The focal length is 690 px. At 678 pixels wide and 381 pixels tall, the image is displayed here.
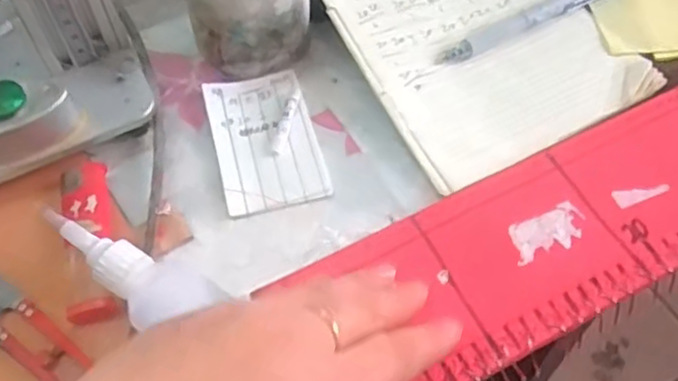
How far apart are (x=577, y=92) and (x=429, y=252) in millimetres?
134

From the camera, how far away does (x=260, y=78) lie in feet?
1.292

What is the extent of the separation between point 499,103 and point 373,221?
98 mm

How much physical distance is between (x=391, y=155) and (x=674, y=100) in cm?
15.3

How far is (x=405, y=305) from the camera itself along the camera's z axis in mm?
287

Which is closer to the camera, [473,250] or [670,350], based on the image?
[473,250]

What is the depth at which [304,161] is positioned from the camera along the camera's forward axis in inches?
14.19

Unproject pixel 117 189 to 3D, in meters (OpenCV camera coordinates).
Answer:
(-0.116, -0.001, 0.360)

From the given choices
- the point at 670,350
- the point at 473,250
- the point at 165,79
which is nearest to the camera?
the point at 473,250

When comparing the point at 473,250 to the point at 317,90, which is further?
the point at 317,90

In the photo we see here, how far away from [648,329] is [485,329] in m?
0.802

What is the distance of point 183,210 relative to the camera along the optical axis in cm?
34.7

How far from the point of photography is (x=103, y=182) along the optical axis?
354mm

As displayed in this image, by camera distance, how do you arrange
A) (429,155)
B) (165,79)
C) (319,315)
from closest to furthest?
(319,315) → (429,155) → (165,79)

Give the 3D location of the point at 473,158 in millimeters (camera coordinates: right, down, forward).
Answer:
(69, -17, 354)

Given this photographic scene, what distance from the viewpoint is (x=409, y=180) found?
35.4cm

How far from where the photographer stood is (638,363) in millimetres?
973

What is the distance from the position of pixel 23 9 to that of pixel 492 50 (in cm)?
24.8

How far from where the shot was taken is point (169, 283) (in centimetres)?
30.3

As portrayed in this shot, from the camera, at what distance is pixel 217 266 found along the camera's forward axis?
334 mm

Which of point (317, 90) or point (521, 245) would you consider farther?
point (317, 90)

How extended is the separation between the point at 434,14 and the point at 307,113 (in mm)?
98

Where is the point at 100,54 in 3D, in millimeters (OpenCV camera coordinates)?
(-131, -75, 377)
